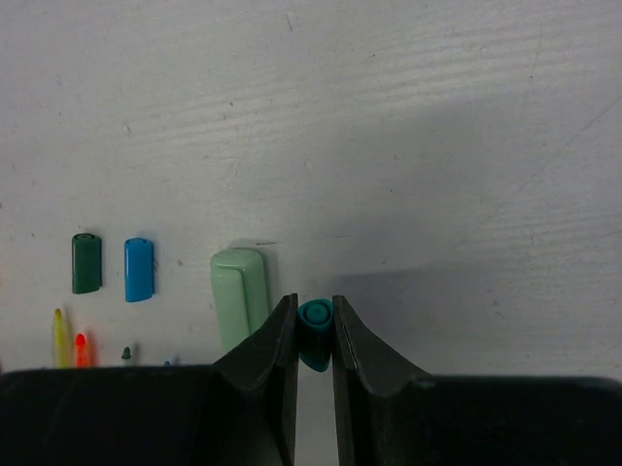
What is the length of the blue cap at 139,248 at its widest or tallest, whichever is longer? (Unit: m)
0.031 m
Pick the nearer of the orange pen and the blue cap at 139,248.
the blue cap
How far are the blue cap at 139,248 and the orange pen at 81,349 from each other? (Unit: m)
0.083 m
